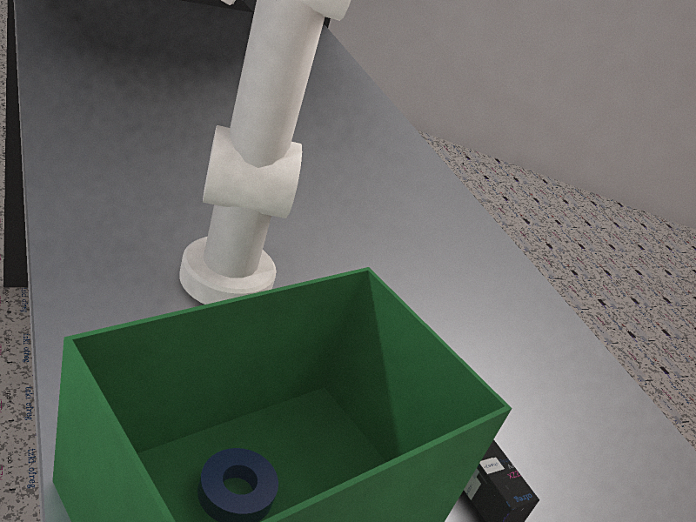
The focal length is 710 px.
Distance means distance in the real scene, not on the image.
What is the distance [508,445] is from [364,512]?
1.055 feet

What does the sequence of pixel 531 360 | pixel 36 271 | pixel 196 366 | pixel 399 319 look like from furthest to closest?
pixel 531 360
pixel 36 271
pixel 399 319
pixel 196 366

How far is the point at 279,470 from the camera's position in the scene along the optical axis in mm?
685

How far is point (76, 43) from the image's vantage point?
1352 mm

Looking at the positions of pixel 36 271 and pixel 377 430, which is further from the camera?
pixel 36 271

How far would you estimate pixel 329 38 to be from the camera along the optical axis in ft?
5.946

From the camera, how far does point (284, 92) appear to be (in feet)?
2.357

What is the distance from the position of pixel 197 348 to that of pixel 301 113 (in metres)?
0.855

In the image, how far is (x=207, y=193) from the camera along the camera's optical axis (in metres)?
0.773

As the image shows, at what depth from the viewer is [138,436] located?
64.0 centimetres

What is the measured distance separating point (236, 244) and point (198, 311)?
0.809ft

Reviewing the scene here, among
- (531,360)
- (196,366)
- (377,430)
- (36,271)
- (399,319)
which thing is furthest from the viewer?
(531,360)

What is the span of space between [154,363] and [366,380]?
0.233 m

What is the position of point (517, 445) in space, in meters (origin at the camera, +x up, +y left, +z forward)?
(-0.211, -0.193, 0.809)

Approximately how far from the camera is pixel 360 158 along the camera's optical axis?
1.298 m

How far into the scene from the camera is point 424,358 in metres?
0.661

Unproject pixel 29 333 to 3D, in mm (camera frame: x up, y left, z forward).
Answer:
(-198, 871, 1937)

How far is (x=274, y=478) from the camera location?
25.66 inches

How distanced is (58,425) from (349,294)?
289mm

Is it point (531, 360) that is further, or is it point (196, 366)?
point (531, 360)

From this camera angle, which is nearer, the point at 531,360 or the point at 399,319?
the point at 399,319

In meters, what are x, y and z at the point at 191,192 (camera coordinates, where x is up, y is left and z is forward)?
(0.101, 0.230, 1.044)

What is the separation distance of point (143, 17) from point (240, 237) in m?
0.958
